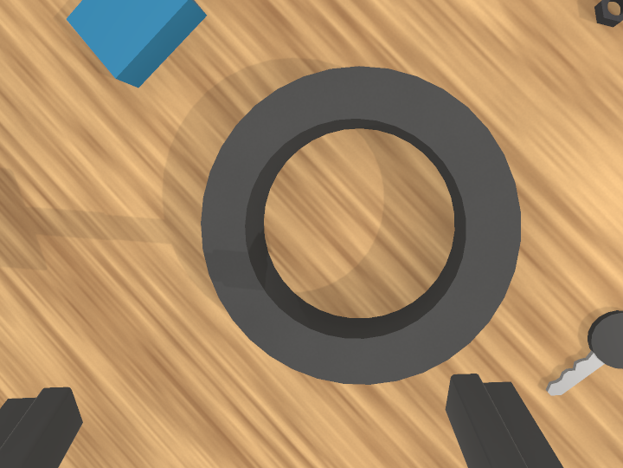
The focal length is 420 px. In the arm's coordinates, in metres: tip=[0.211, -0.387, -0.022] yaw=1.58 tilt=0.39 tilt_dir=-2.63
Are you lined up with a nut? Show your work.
Nut: pixel (606, 15)
Spot straight below the gripper: (305, 327)
Offset right in the image ≈ 0.102 m
Offset up in the image ≈ 0.105 m
Image right, in the arm's axes = (cos(yaw), sin(yaw)) = (cos(1.58), sin(1.58)) = (-0.009, 1.000)
Image up, in the arm's axes = (-sin(yaw), cos(yaw)) = (-1.000, -0.009)
Move = offset right * image right + offset up * image up = 0.102 * (-0.009, 1.000) + 0.105 * (-1.000, -0.009) = (-0.106, 0.101) m
Goal = tip + move = (0.211, -0.387) + (-0.106, 0.101) = (0.105, -0.286) m
Distance to move = sqrt((-0.106)^2 + 0.101^2) = 0.146 m
Lined up (within 0.02 m)? 0.146 >= 0.02, so no
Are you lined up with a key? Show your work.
Key: pixel (599, 355)
Spot straight below the gripper: (305, 327)
Offset right in the image ≈ 0.106 m
Offset up in the image ≈ -0.014 m
Image right, in the arm's axes = (cos(yaw), sin(yaw)) = (cos(1.58), sin(1.58)) = (-0.009, 1.000)
Image up, in the arm's axes = (-sin(yaw), cos(yaw)) = (-1.000, -0.009)
Move = offset right * image right + offset up * image up = 0.106 * (-0.009, 1.000) + (-0.014) * (-1.000, -0.009) = (0.013, 0.106) m
Goal = tip + move = (0.211, -0.387) + (0.013, 0.106) = (0.224, -0.281) m
Distance to move = sqrt(0.013^2 + 0.106^2) = 0.107 m
Lined up (within 0.02 m)? 0.107 >= 0.02, so no
